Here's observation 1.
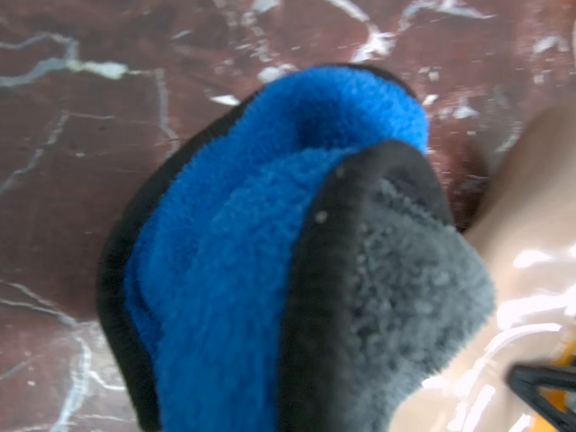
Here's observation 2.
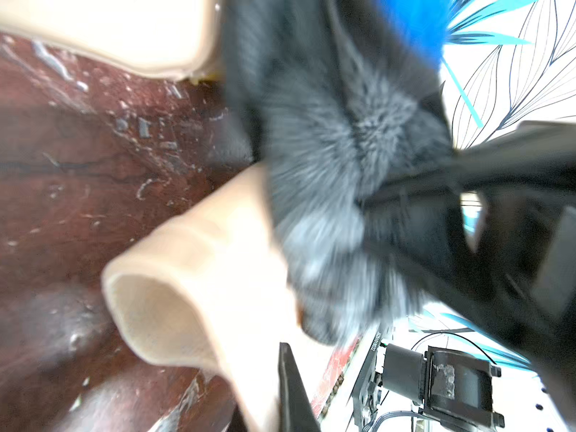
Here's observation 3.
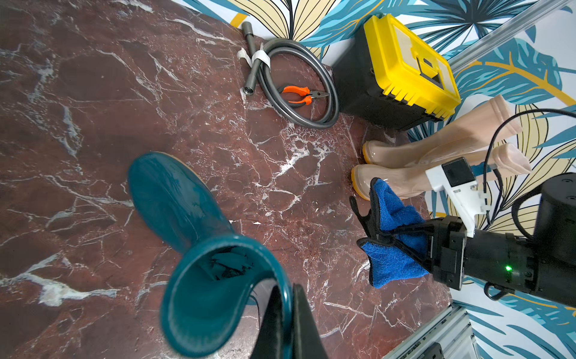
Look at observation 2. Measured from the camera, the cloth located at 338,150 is 0.083 meters away.
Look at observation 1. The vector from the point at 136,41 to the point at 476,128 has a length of 0.237 meters.
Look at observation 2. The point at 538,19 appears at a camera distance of 0.451 meters.
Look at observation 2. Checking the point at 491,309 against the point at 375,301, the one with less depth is the point at 491,309.
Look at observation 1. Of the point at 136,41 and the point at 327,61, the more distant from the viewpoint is the point at 327,61.
